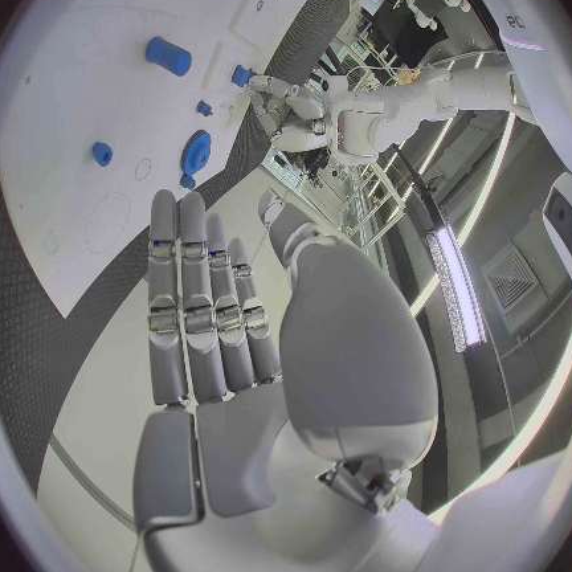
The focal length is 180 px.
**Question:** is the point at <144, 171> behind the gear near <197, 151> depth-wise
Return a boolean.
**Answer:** false

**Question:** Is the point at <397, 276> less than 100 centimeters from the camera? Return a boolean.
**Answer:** false

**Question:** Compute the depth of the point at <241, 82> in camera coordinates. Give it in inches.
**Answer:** Somewhere near 6.9 inches.

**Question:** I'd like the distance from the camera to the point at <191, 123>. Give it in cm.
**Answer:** About 18.5 centimeters.

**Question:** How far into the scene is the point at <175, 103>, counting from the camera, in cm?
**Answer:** I'd estimate 13.6 centimeters.

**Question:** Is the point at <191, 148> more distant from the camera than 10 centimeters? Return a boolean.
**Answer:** true

